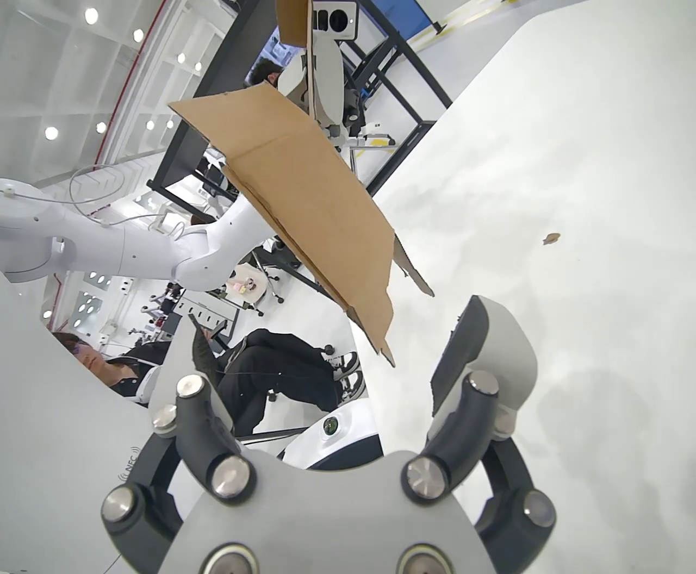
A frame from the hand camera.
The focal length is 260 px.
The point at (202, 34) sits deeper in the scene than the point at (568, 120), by one hundred fifty-two inches.
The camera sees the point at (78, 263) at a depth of seventeen inches.
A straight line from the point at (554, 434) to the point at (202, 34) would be two hundred forty-eight inches long.
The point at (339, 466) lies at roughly twenty-four inches from the camera.
